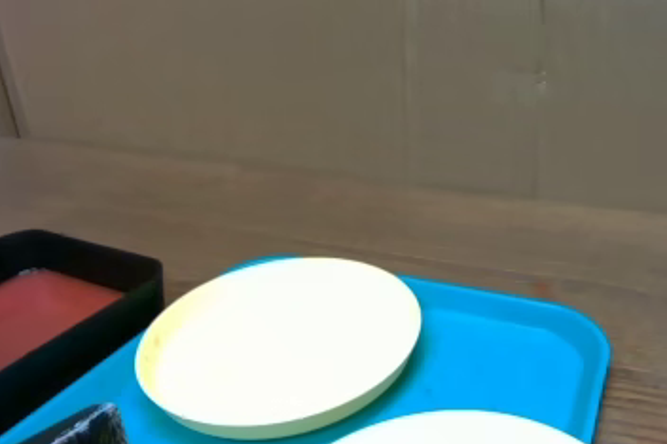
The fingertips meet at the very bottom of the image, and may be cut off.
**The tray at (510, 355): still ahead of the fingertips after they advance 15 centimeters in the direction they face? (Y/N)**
Y

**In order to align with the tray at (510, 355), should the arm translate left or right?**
right

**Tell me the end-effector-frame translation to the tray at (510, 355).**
right 5.7 centimeters, down 17.6 centimeters and forward 25.0 centimeters

